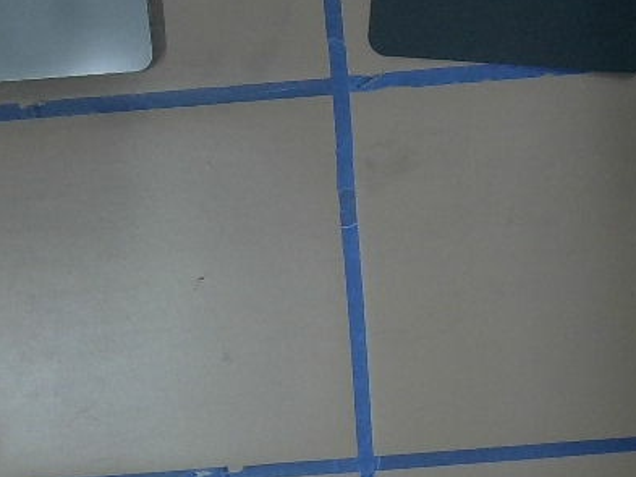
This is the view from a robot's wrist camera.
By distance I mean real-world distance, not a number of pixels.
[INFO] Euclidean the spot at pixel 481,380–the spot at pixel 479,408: 0.02 m
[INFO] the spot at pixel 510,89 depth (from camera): 0.44 m
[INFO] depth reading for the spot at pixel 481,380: 0.47 m
